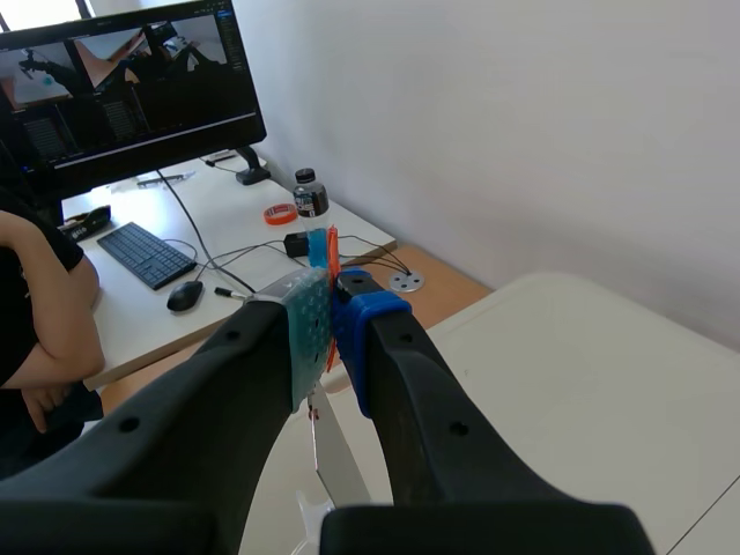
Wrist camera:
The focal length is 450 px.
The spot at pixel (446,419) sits 6.9 cm from the camera.
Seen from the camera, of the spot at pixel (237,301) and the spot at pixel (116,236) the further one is the spot at pixel (116,236).
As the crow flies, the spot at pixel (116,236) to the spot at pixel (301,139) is 59.8 cm.
